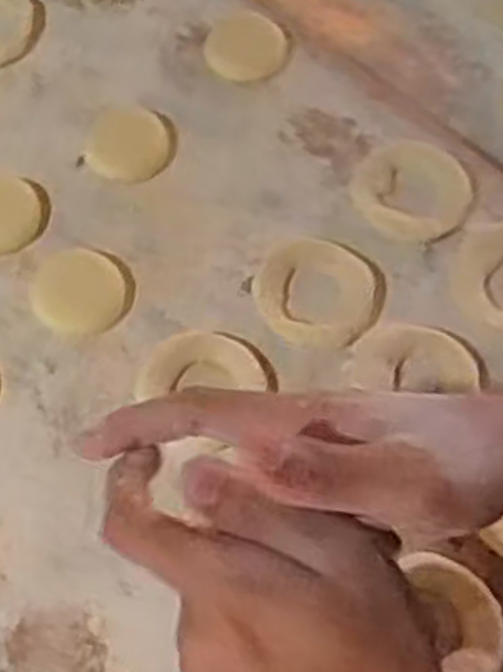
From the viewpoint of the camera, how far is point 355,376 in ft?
1.814

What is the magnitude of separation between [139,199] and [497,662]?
1.014 feet

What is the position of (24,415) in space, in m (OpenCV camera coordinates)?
(-0.121, 0.042, 0.539)

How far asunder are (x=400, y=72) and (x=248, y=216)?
15.7 centimetres

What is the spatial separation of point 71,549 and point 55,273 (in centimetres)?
15.6

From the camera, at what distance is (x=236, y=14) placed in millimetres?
655

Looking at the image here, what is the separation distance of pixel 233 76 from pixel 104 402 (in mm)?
228

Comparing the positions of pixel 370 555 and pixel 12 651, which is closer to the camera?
pixel 370 555

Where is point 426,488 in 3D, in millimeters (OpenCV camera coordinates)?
(56, 49, 344)

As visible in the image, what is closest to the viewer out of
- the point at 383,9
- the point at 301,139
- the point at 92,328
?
the point at 92,328

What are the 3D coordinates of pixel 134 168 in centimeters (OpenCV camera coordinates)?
(-7.0, -10.1, 60.8)

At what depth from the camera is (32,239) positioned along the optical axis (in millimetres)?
582

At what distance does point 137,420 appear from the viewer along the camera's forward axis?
0.373 m

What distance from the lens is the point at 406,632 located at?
0.356 m

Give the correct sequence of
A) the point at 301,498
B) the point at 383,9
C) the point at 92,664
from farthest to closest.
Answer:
1. the point at 383,9
2. the point at 92,664
3. the point at 301,498

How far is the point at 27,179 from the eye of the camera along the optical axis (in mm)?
597

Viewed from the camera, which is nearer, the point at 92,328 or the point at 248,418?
the point at 248,418

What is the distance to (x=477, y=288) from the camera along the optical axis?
22.92 inches

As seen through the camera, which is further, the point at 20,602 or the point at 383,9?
the point at 383,9

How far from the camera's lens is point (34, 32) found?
0.659 meters

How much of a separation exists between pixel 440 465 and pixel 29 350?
0.277 m

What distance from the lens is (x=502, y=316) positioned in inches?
22.52

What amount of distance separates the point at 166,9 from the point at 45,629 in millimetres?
391
